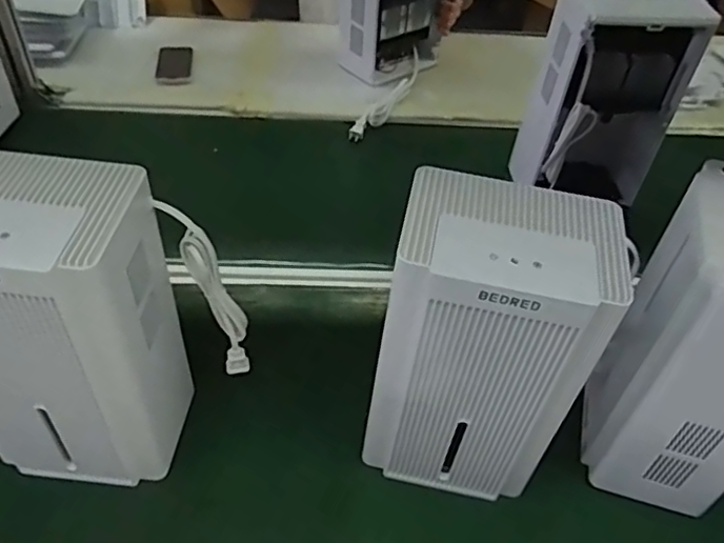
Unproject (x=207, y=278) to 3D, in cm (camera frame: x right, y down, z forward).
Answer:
(-16.1, 0.7, 68.1)

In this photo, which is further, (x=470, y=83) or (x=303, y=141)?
(x=470, y=83)

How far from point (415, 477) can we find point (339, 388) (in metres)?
0.24

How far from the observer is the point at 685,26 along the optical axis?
895 mm

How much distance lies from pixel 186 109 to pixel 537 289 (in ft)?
3.04

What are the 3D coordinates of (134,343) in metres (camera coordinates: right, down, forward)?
(-0.217, 0.069, 0.622)

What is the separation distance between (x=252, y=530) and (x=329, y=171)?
598mm

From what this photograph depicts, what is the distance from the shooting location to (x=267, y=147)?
1173mm

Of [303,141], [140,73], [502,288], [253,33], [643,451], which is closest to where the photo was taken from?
[502,288]

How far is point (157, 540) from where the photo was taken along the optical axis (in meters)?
0.91

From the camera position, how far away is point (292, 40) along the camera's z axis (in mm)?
1482

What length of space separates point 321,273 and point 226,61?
24.48 inches

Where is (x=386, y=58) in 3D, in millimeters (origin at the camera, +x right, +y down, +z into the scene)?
(52, -452, 1378)

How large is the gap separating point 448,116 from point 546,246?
0.76 meters

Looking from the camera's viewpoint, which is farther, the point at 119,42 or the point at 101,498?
the point at 119,42

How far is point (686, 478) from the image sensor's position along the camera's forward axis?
27.87 inches

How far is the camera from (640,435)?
689 millimetres

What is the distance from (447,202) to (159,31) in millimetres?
1129

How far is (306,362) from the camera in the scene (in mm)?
979

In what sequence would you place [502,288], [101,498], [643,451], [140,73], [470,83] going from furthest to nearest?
[470,83] → [140,73] → [101,498] → [643,451] → [502,288]

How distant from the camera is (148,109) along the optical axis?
1251mm

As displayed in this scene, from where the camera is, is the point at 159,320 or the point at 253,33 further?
the point at 253,33

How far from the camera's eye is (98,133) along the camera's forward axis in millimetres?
1209
